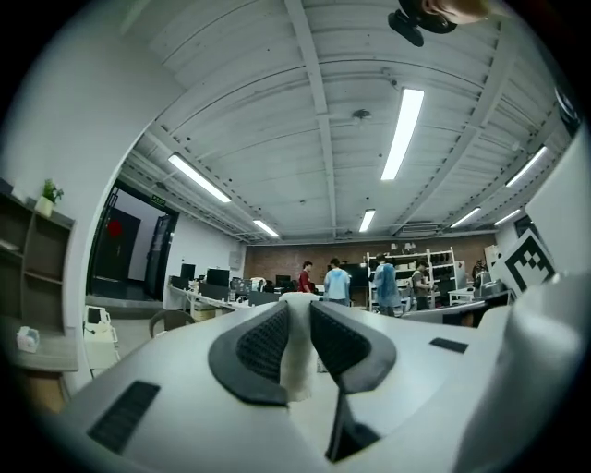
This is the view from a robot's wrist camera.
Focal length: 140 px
1. In the actual world, the spot at (x=316, y=248) is how far from the spot at (x=196, y=194)? A rough figure will do. Write numbers in words.
three hundred seventy-four centimetres
2. the depth at the spot at (x=318, y=227)? A rough figure will do. Write numbers in words.
four hundred five centimetres
3. What's the depth of the spot at (x=256, y=287) in this frame? A rough figure will do. Write numbers in words.
two hundred eighty-six centimetres
4. From where this photo was taken, how far away is the spot at (x=308, y=150)? A rough figure will do. Write numbers in words.
one hundred sixty-nine centimetres
